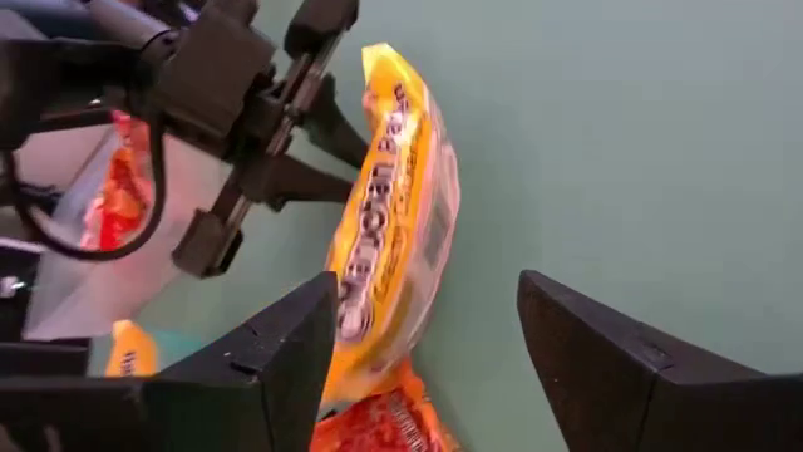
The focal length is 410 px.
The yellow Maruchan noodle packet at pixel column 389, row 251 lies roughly 0.04m from the fingertips.
